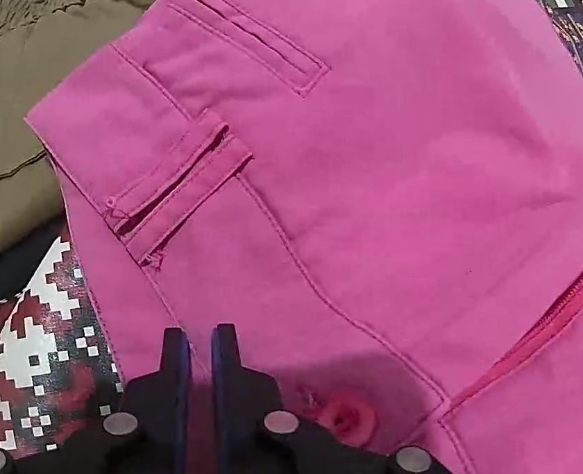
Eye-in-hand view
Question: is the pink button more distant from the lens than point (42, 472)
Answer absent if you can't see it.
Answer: yes

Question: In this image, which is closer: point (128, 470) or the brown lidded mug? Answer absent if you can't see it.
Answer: absent

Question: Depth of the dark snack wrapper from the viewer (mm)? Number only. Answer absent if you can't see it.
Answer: absent

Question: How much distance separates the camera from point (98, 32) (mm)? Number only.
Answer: 185

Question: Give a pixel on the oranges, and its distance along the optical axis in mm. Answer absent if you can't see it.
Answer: absent

